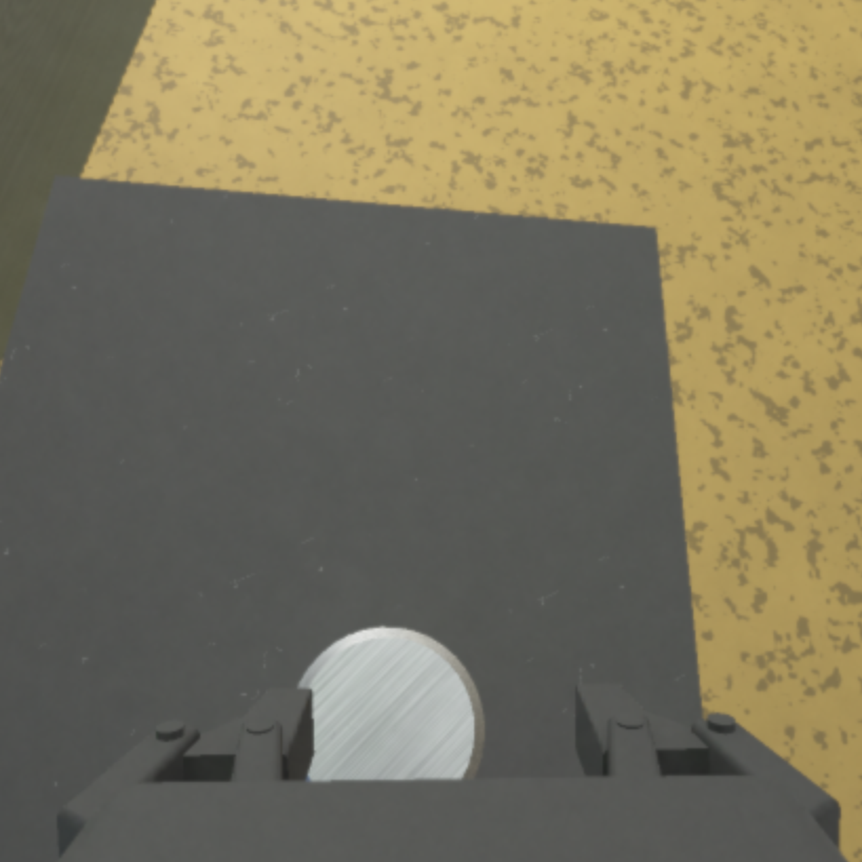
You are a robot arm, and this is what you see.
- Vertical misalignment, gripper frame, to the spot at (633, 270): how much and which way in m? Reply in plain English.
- You need 0.123 m up.
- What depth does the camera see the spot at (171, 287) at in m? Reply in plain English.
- I'd estimate 0.466 m.
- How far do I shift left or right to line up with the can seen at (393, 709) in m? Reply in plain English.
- That's 0.016 m left.
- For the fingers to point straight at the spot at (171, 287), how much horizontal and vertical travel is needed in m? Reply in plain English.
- The offset is 0.155 m left and 0.110 m up.
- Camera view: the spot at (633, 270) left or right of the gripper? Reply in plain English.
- Looks like right.
